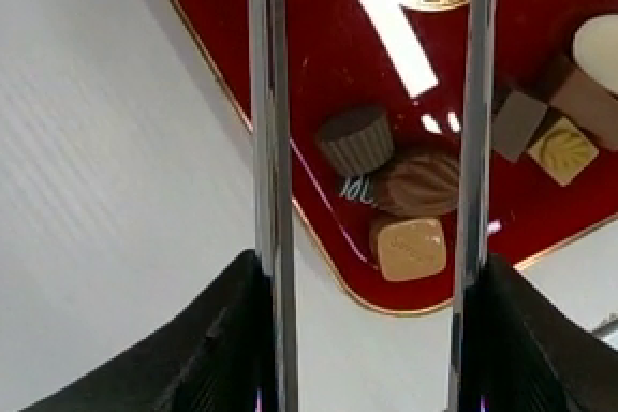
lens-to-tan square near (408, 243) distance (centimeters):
30
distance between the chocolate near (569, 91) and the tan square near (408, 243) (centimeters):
8
